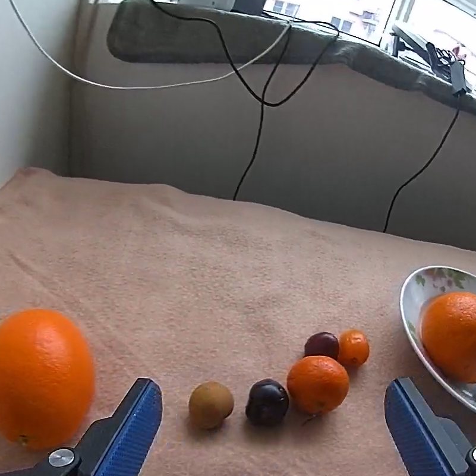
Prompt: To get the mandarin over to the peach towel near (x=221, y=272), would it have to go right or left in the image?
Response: left

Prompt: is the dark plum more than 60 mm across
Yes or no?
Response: no

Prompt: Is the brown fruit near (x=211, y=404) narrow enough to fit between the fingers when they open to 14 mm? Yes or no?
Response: no

